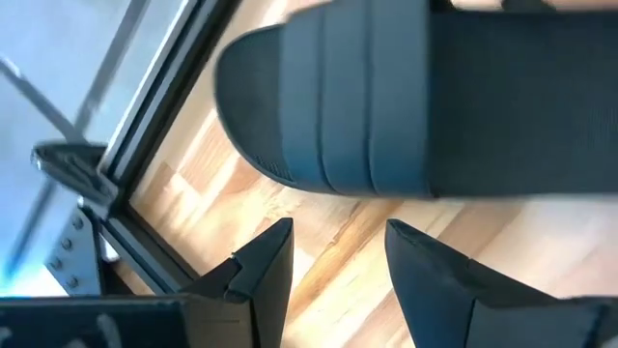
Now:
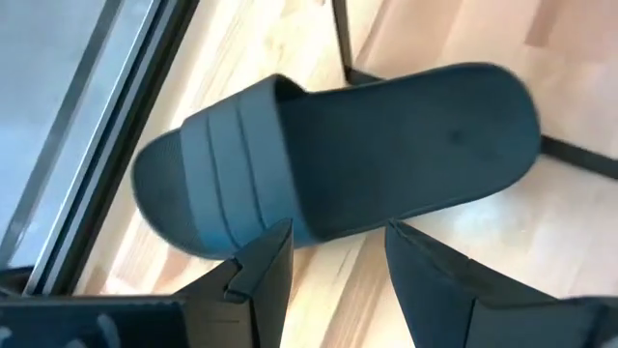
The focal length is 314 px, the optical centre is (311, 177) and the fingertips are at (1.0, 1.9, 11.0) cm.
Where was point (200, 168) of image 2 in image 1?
[301, 80]
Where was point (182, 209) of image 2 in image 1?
[267, 122]
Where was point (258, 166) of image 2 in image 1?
[380, 91]
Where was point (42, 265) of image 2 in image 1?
[115, 150]
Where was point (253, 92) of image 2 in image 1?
out of view
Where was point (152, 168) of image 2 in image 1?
[239, 68]
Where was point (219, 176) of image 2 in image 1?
[325, 94]
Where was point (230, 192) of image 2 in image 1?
[335, 116]
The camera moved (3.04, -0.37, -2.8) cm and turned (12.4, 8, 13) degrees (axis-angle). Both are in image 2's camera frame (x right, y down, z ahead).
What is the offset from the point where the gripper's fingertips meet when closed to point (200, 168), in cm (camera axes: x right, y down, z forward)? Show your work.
Match in image 1: (301, 80)
Lens distortion: small
With the camera's turn undone = (301, 80) rotated by (-12.4, -8, -13) degrees = (244, 159)
Disparity in x = 244 - 200 = 44 px
Pixels from centre = 244 - 311 = -67 px
Depth = (focal length * move right - pixels from centre * move ahead) / disparity = (314 * 3.04 - (-67) * (-2.8)) / 44 = (954.56 - 187.6) / 44 = 766.96 / 44 = 17.4 cm
Right of the camera = (x - centre x) * depth / focal length = (200 - 311) * 17.4 / 314 = -6.2 cm
Down from the camera = (y - centre y) * depth / focal length = (168 - 177) * 17.4 / 314 = -0.5 cm
Offset = (right, down, depth) - fingertips = (-6.2, -0.5, 17.4) - (1.0, 1.9, 11.0) = (-7.2, -2.4, 6.4) cm
Would closing now pinch that exact spot? no
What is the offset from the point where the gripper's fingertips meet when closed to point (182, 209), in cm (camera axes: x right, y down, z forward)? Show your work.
Match in image 1: (267, 122)
Lens distortion: small
With the camera's turn undone = (267, 122) rotated by (-12.4, -8, -13) degrees = (218, 206)
Disparity in x = 218 - 182 = 36 px
Pixels from centre = 218 - 311 = -93 px
Depth = (focal length * move right - pixels from centre * move ahead) / disparity = (314 * 3.04 - (-93) * (-2.8)) / 36 = (954.56 - 260.4) / 36 = 694.16 / 36 = 19.3 cm
Right of the camera = (x - centre x) * depth / focal length = (182 - 311) * 19.3 / 314 = -7.9 cm
Down from the camera = (y - centre y) * depth / focal length = (209 - 177) * 19.3 / 314 = 2.0 cm
Offset = (right, down, depth) - fingertips = (-7.9, 2.0, 19.3) - (1.0, 1.9, 11.0) = (-8.9, 0.1, 8.3) cm
Would closing now pinch that exact spot? no
